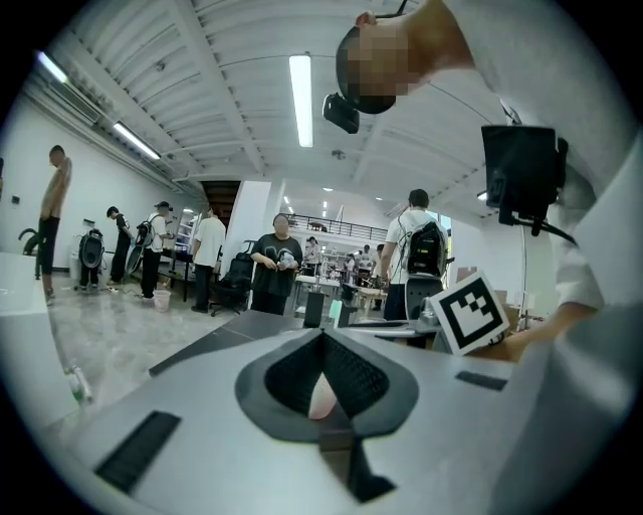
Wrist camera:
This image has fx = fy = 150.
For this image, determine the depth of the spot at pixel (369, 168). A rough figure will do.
2.3 m
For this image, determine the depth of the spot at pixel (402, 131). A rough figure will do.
1.4 m
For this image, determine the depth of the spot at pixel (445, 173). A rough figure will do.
1.8 m
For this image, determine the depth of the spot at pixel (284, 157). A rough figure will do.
2.4 m
